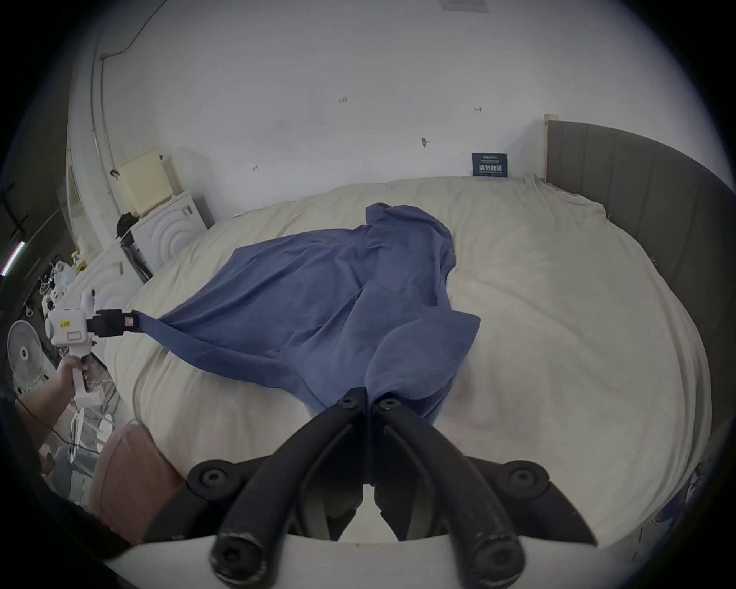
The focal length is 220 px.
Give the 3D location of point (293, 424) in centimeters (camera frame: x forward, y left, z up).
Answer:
(21.3, 8.6, -15.0)

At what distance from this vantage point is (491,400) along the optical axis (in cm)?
19.0

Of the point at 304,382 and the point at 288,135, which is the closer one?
the point at 304,382

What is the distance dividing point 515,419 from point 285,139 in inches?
54.34

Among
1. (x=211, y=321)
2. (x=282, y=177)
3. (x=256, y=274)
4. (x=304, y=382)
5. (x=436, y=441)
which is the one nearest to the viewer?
(x=436, y=441)

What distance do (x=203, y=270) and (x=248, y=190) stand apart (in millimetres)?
866

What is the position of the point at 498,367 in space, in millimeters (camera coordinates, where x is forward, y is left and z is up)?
(215, -151, -84)

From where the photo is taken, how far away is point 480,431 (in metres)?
0.17

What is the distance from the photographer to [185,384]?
0.897 ft

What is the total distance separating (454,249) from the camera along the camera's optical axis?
389 millimetres

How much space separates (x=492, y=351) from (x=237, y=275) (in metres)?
0.52

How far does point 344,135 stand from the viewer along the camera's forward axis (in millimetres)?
885

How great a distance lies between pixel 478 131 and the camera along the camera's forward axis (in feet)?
2.37

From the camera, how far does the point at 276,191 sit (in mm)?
1168

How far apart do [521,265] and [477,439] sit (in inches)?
11.47

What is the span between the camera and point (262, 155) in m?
1.02

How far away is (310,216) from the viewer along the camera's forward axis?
0.73m

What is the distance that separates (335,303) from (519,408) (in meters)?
0.28

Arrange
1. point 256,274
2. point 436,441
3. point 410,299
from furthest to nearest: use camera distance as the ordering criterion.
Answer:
point 256,274
point 410,299
point 436,441

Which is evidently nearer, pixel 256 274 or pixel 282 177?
pixel 256 274

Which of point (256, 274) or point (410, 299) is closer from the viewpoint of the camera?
point (410, 299)

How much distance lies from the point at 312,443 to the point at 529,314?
1.004 ft

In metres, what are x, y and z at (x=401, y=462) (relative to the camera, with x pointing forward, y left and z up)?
(0.063, -0.012, -0.061)
